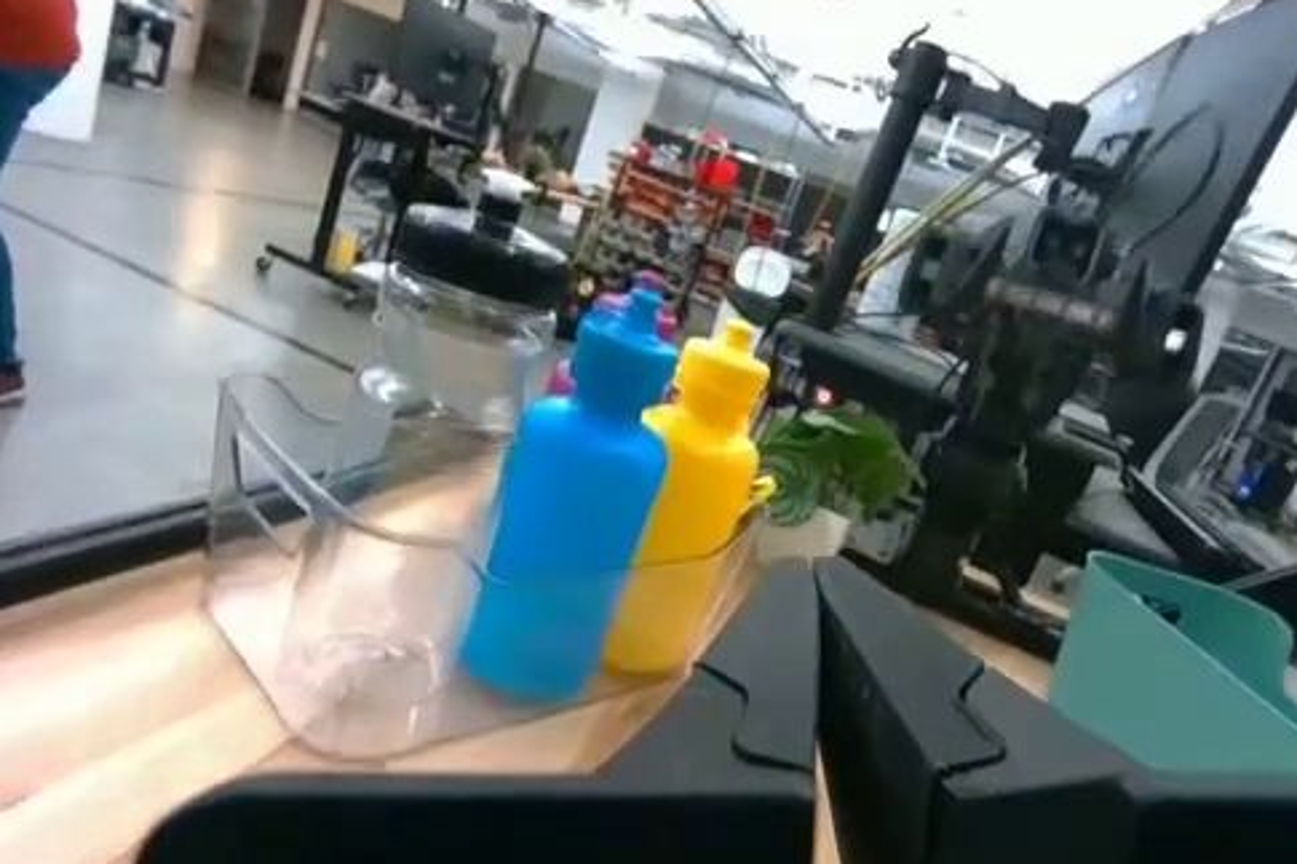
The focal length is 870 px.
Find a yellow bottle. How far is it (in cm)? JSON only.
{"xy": [701, 426], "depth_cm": 44.6}
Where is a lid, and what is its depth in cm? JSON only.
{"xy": [504, 266], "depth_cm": 32.1}
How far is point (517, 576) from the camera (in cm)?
39.3
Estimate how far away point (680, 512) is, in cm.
44.1
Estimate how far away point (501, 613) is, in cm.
40.0
